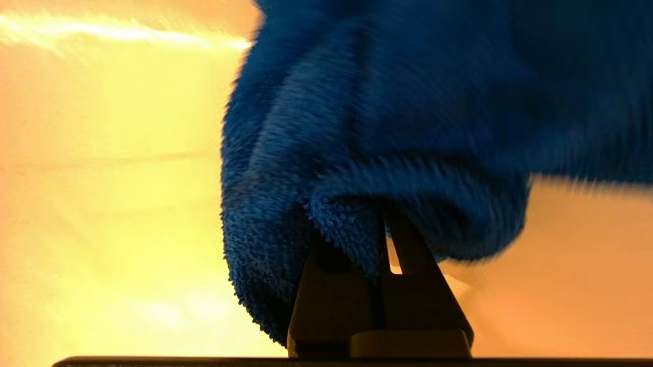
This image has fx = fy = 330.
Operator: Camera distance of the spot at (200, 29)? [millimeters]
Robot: Estimated at 129 millimeters.
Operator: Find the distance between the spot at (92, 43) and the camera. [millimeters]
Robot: Somewhere near 123 millimeters.
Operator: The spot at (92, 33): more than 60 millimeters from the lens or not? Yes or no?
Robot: Yes.
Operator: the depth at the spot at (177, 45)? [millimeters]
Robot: 129 millimeters or so.
